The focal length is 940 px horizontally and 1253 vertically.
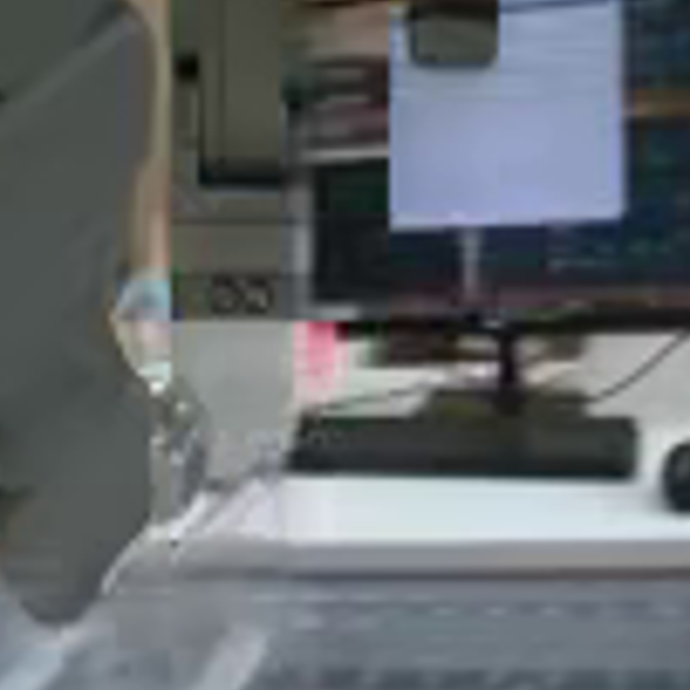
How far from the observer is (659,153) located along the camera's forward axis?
3.352 feet

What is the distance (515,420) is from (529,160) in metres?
0.232

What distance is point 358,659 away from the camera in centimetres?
39.1

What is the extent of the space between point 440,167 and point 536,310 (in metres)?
0.172

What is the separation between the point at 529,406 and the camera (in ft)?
3.507

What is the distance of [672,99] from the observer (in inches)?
40.12

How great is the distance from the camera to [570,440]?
2.985 feet

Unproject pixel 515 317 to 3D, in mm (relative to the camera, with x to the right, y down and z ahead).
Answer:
(196, -24, 1067)

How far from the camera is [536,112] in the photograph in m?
1.067

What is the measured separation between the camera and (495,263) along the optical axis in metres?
1.077

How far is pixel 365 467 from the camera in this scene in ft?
3.021

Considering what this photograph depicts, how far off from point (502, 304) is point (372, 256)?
16.3 centimetres

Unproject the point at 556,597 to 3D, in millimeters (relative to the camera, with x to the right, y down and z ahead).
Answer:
(99, 89, 435)

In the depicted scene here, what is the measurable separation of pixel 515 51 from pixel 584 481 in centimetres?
42.2

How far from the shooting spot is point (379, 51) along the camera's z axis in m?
1.132

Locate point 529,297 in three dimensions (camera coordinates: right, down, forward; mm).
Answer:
(211, -41, 1063)

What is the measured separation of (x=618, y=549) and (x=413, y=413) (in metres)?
0.419
